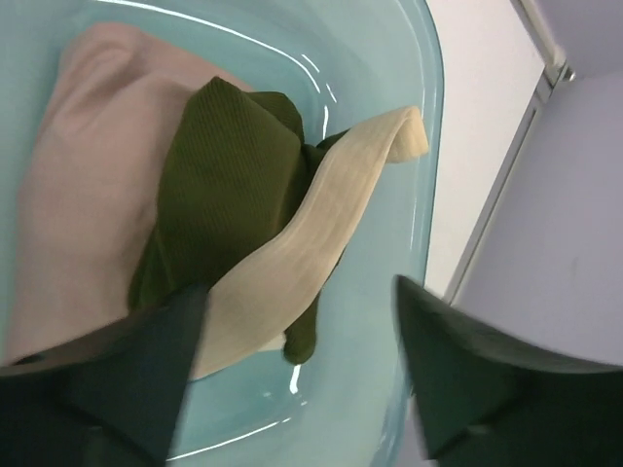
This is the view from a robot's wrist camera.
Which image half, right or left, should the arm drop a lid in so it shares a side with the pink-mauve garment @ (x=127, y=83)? Left
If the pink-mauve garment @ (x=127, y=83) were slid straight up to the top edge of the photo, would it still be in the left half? Yes
